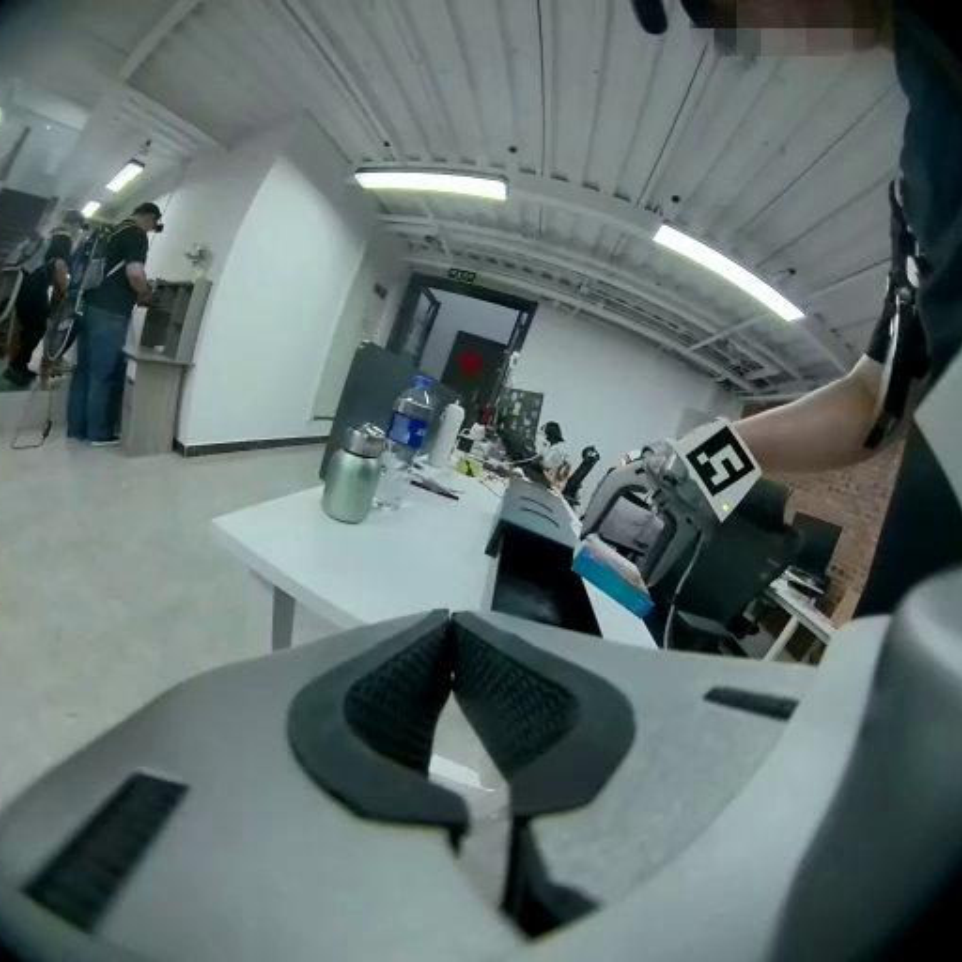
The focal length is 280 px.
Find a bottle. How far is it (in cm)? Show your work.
Location: (354, 468)
Opposite edges: (327, 467), (379, 478)
Apparent size = sqrt((379 - 327)**2 + (478 - 467)**2) = 53 px
Physical size ~ 7.3 cm
Distance = focal length * physical size / apparent size = 280 * 7.3 / 53 = 38.6 cm
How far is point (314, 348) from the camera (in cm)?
264.4
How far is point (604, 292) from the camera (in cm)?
267.2
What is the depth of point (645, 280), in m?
2.078
